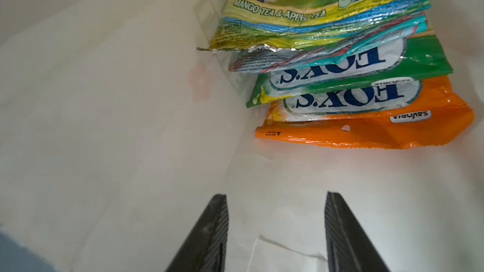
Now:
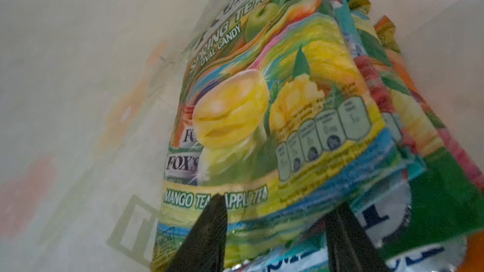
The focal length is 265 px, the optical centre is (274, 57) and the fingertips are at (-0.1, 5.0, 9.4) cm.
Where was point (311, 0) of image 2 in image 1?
out of view
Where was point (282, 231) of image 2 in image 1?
[327, 37]
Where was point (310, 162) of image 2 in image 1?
out of view
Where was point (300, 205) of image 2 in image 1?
[351, 20]
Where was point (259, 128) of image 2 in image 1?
out of view
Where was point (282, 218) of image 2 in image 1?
[332, 27]
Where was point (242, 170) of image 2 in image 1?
[304, 2]
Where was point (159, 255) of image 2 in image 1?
[222, 35]
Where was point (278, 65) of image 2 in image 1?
out of view
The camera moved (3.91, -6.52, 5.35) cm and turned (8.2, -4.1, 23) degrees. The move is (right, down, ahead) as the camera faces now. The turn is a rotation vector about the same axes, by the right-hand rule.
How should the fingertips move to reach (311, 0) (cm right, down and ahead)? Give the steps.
Match in image 1: out of view, so can't triangulate
Depth by eye ≈ 12.9 cm
Right of the camera ≈ 1.8 cm
Down from the camera ≈ -2.6 cm
Offset = (right, down, depth) - fingertips = (1.8, -2.6, 12.9) - (-0.1, 5.0, 9.4) = (1.9, -7.6, 3.5) cm
Between the fingers? no
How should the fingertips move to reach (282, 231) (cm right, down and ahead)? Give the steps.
Match in image 1: (327, 37)
Lens distortion: small
With the camera's turn undone = (327, 37) rotated by (-8.2, 4.1, -23) degrees = (341, 51)
Parallax in y = 51 - 231 = -180 px
Pixels from centre = 51 - 57 = -6 px
Depth = (focal length × move down - pixels from centre × move ahead) / parallax = (265 × (-6.52) - (-6) × 5.35) / (-180) = (-1727.8 - (-32.1)) / (-180) = -1695.7 / (-180) = 9.4 cm
Right of the camera ≈ 0.3 cm
Down from the camera ≈ 5.8 cm
Offset = (right, down, depth) - fingertips = (0.3, 5.8, 9.4) - (-0.1, 5.0, 9.4) = (0.4, 0.8, 0.0) cm
Between the fingers? yes
